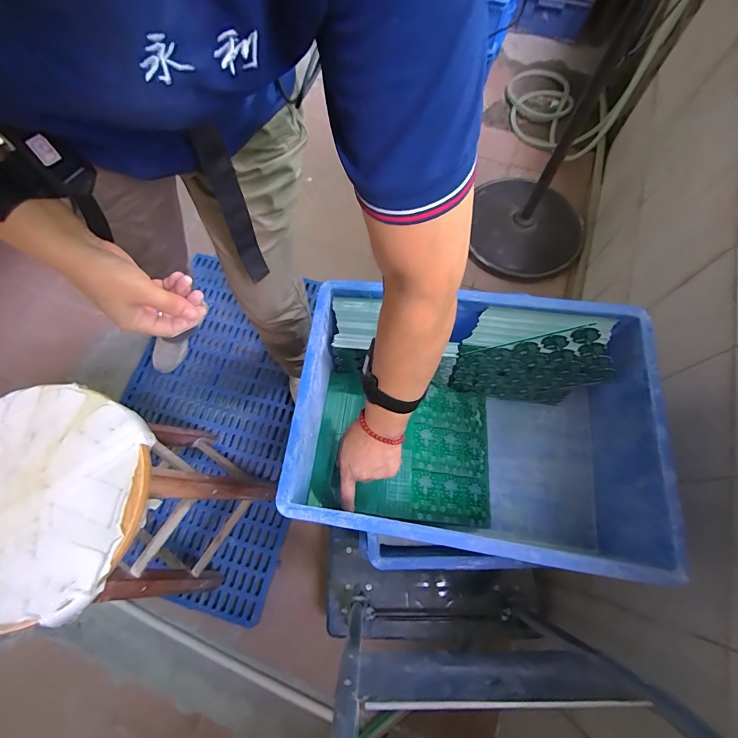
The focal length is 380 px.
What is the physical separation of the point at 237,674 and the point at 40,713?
57.5 centimetres

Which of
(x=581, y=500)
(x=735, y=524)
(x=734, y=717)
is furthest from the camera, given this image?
(x=581, y=500)

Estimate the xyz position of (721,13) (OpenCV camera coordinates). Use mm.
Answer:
(974, -983, 1060)

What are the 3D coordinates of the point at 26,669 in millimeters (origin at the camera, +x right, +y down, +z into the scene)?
(-913, 802, 994)

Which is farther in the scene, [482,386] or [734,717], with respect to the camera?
[482,386]

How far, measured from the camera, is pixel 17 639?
0.951 meters

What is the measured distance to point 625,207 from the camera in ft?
4.025

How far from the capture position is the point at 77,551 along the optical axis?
435 millimetres

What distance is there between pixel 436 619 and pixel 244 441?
0.659 metres

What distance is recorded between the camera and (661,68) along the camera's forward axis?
1.348 m

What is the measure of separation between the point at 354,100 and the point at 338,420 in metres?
0.485

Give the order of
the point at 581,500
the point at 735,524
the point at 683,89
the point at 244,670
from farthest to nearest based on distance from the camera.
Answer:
the point at 683,89 → the point at 244,670 → the point at 581,500 → the point at 735,524

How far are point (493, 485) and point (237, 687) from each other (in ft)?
2.650

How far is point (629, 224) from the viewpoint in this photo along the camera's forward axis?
1140 millimetres

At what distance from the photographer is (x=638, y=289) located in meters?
0.936

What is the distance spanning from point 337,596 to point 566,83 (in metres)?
2.241

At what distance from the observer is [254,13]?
0.181 metres

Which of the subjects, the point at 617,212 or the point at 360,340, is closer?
the point at 360,340

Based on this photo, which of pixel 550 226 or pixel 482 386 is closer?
pixel 482 386

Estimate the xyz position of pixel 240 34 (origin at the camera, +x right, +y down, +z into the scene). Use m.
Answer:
(-0.064, -0.168, 0.190)

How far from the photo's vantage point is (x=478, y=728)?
88.0 cm

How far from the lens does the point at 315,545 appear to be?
3.345 feet

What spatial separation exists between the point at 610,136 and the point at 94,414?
2051mm
